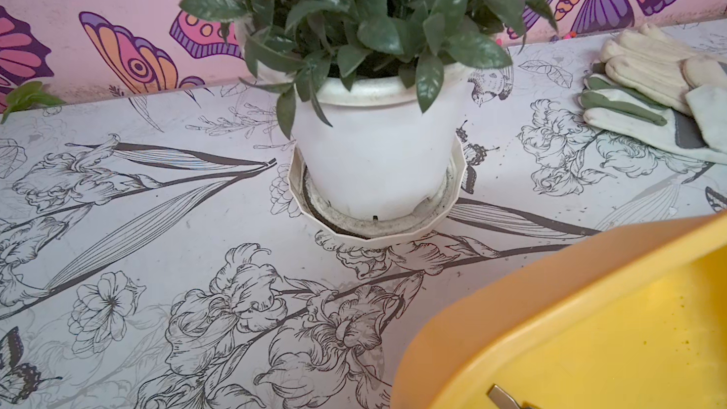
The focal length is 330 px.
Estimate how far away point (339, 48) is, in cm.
15.1
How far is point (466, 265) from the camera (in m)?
0.280
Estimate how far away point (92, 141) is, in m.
0.356
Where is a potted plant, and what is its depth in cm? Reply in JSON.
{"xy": [366, 32], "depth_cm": 13.5}
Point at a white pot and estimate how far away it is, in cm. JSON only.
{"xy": [376, 158], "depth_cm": 22.6}
